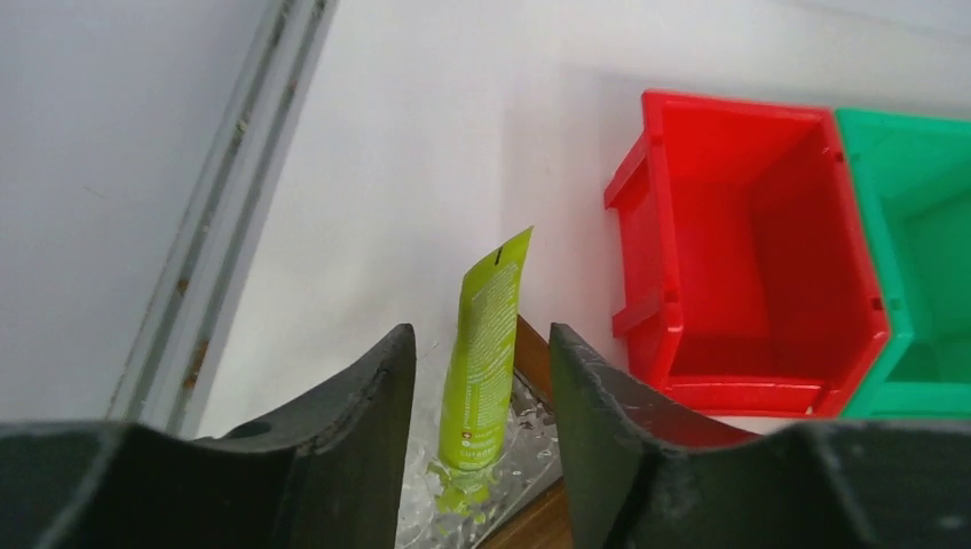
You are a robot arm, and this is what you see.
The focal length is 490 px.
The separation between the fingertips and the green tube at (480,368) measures 4 centimetres.
